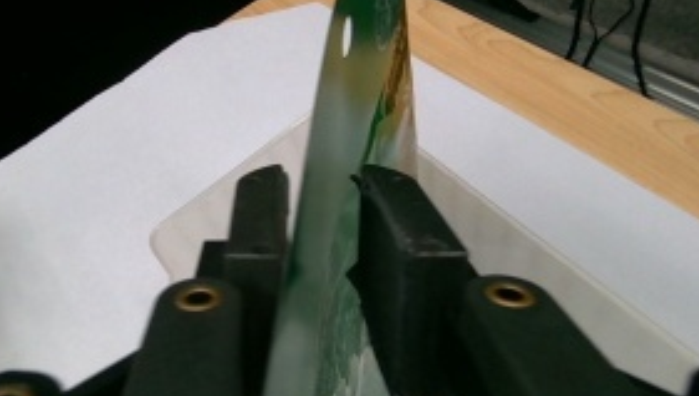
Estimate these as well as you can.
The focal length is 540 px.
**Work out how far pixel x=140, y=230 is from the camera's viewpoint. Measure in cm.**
36.7 cm

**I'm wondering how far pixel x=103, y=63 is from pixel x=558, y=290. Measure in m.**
1.309 m

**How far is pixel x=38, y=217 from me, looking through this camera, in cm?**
38.9 cm

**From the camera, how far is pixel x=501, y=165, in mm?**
353 mm

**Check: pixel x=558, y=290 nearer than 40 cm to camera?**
yep

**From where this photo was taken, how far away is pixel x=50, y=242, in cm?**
37.3 cm

